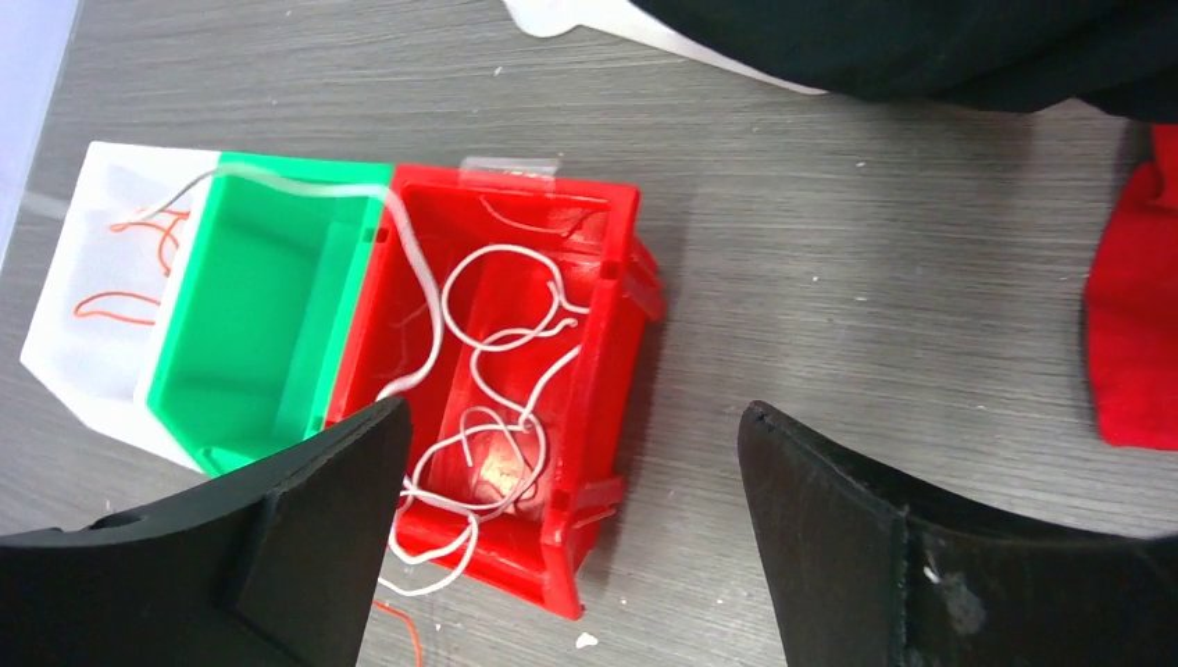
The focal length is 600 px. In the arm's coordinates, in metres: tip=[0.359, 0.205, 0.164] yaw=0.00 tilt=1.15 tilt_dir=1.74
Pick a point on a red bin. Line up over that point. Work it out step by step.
Red bin: pixel (616, 349)
Going straight down, the gripper lands at: (688, 450)
Error right in the picture ≈ -0.018 m
Error up in the picture ≈ 0.039 m
Picture right, in the arm's axes = (cos(yaw), sin(yaw)) = (cos(0.00), sin(0.00)) = (1.000, 0.000)
Picture up, in the arm's axes = (-sin(yaw), cos(yaw)) = (0.000, 1.000)
Move = error right × picture right + error up × picture up = -0.018 × (1.000, 0.000) + 0.039 × (0.000, 1.000) = (-0.018, 0.039) m
New position = tip + move = (0.359, 0.205) + (-0.018, 0.039) = (0.341, 0.244) m
Distance to move = √((-0.018)² + 0.039²) = 0.043 m
Lined up before moving (within 0.02 m)? 0.043 ≥ 0.02, so no
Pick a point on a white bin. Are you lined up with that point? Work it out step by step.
White bin: pixel (61, 327)
Going straight down, the gripper lands at: (688, 450)
Error right in the picture ≈ -0.364 m
Error up in the picture ≈ 0.078 m
Picture right, in the arm's axes = (cos(yaw), sin(yaw)) = (cos(0.00), sin(0.00)) = (1.000, 0.000)
Picture up, in the arm's axes = (-sin(yaw), cos(yaw)) = (0.000, 1.000)
Move = error right × picture right + error up × picture up = -0.364 × (1.000, 0.000) + 0.078 × (0.000, 1.000) = (-0.364, 0.078) m
New position = tip + move = (0.359, 0.205) + (-0.364, 0.078) = (-0.005, 0.283) m
Distance to move = √((-0.364)² + 0.078²) = 0.372 m
Lined up (within 0.02 m)? 0.372 ≥ 0.02, so no
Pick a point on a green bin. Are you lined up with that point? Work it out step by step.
Green bin: pixel (266, 307)
Going straight down, the gripper lands at: (688, 450)
Error right in the picture ≈ -0.239 m
Error up in the picture ≈ 0.087 m
Picture right, in the arm's axes = (cos(yaw), sin(yaw)) = (cos(0.00), sin(0.00)) = (1.000, 0.000)
Picture up, in the arm's axes = (-sin(yaw), cos(yaw)) = (0.000, 1.000)
Move = error right × picture right + error up × picture up = -0.239 × (1.000, 0.000) + 0.087 × (0.000, 1.000) = (-0.239, 0.087) m
New position = tip + move = (0.359, 0.205) + (-0.239, 0.087) = (0.120, 0.292) m
Distance to move = √((-0.239)² + 0.087²) = 0.254 m
Lined up (within 0.02 m)? 0.254 ≥ 0.02, so no
